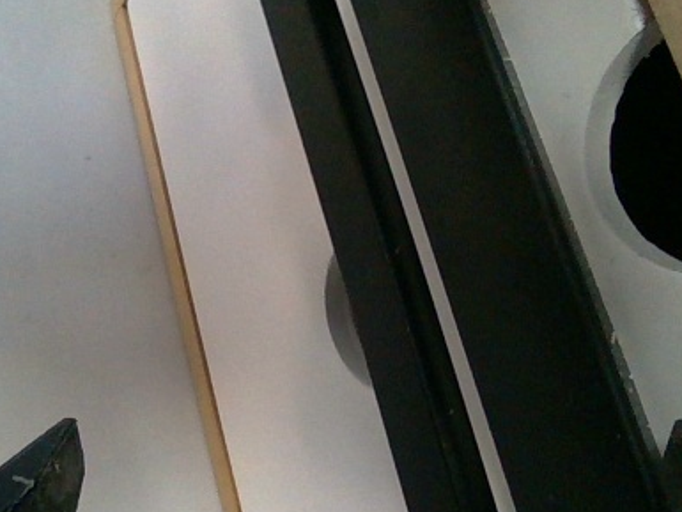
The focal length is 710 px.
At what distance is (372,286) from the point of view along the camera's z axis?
111mm

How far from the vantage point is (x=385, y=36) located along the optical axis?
5.42 inches

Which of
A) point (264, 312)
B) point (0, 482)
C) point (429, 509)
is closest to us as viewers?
point (0, 482)

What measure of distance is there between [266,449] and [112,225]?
0.106m

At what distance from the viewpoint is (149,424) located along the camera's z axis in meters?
0.243

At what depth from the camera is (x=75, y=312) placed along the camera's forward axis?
243 mm

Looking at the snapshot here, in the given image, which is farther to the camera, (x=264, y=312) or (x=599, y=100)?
(x=264, y=312)

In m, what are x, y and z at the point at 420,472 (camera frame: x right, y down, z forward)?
(0.012, 0.032, 0.104)

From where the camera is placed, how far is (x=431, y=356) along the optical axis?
4.10 inches

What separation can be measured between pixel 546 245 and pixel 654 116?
2.6 cm

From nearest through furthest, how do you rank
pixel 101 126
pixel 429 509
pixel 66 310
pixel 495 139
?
pixel 429 509 < pixel 495 139 < pixel 66 310 < pixel 101 126

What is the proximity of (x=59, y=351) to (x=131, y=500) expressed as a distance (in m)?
0.056

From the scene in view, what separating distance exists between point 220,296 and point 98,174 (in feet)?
0.251

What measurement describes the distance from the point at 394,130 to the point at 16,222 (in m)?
0.166

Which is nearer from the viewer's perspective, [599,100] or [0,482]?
[0,482]

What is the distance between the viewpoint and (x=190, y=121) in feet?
0.804

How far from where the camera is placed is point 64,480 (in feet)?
0.302

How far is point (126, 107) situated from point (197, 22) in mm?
67

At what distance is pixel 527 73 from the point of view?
0.417 ft

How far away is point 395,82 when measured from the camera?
13.6cm

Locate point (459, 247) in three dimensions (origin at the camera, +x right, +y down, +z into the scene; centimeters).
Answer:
(2.1, -0.1, 12.6)

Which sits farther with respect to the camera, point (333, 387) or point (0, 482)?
point (333, 387)

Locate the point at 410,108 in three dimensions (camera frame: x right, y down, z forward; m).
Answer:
(0.013, -0.027, 0.134)
